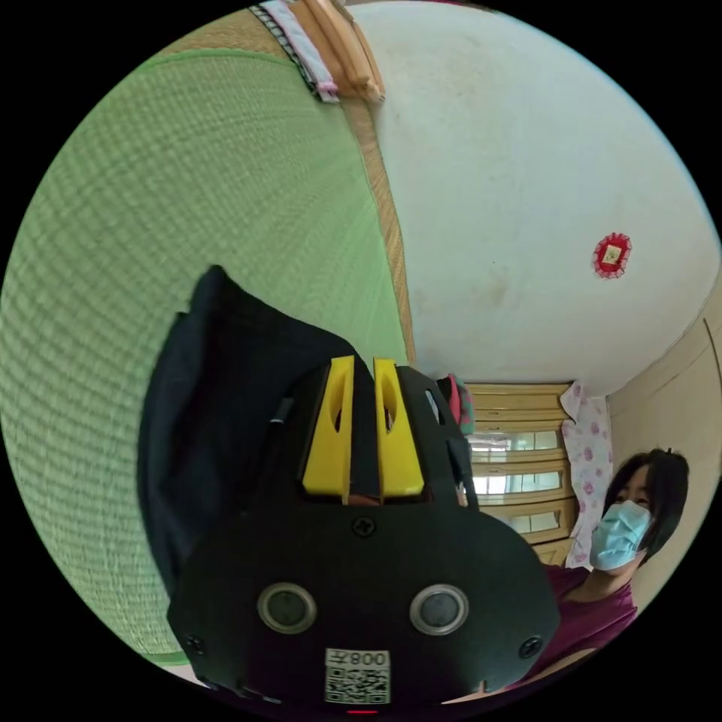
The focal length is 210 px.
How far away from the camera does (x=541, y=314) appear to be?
3.184 feet

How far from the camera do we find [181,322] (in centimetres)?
9.0

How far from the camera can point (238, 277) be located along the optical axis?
130mm

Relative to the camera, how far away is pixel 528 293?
877mm

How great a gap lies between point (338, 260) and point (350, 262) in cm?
4.8

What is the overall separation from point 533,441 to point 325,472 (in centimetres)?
222.0

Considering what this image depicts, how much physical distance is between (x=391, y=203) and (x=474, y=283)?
0.571m

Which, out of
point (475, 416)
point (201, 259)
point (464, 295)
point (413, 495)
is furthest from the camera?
point (475, 416)

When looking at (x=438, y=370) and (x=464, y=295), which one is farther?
(x=438, y=370)

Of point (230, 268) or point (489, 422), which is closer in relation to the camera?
point (230, 268)

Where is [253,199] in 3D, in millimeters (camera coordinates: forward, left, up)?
(127, 90, 138)

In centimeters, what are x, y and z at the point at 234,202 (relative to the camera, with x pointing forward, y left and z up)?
(11.0, 9.6, 12.1)

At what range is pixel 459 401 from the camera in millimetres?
1430

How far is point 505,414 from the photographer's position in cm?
165.6

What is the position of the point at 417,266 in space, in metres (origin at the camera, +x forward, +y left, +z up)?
(0.915, -0.253, 0.473)

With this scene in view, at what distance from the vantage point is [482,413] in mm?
1735

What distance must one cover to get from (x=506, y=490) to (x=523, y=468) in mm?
248

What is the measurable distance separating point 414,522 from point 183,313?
0.475 ft

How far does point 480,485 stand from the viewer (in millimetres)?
1492

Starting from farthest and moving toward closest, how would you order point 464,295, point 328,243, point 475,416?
point 475,416 → point 464,295 → point 328,243

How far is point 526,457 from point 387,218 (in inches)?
81.49

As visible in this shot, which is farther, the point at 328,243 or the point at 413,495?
the point at 328,243

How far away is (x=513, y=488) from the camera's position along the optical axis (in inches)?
54.30
